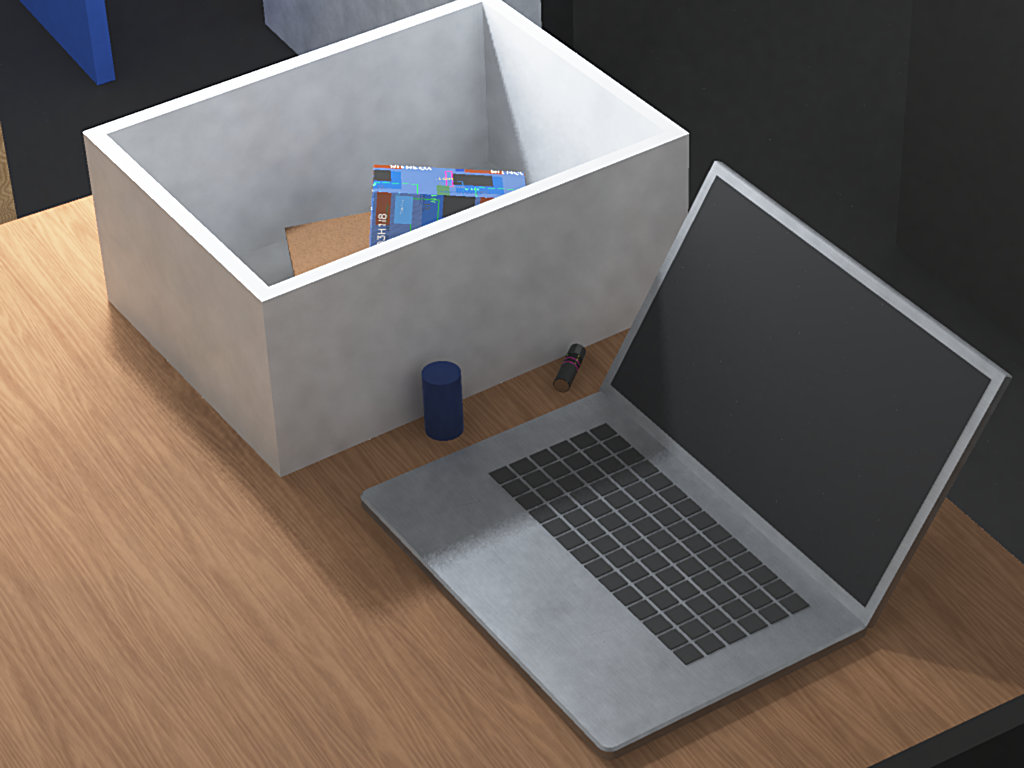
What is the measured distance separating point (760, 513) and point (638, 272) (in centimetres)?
29.2

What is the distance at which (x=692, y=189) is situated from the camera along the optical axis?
4069mm

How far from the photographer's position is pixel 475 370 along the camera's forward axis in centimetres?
215.1

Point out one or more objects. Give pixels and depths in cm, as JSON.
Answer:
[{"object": "battery", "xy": [569, 368], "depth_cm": 216.6}]

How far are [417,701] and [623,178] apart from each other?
495 millimetres

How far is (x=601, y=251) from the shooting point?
2.166 metres

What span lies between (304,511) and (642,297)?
1.191 feet

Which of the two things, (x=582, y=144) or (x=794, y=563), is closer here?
(x=794, y=563)

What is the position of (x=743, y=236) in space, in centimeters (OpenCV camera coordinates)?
(18.0, -11.4, 205.0)

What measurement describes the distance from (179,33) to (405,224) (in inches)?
95.38

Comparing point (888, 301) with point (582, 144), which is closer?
point (888, 301)

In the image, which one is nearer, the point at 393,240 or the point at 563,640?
the point at 563,640

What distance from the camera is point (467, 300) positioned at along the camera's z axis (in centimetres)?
210.6

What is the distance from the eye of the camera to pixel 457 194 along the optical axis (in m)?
2.170

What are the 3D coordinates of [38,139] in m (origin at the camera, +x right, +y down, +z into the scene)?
(-0.760, -0.392, 4.244)

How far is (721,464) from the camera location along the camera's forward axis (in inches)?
80.13

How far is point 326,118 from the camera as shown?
2.308 metres

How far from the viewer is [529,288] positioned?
214.0cm
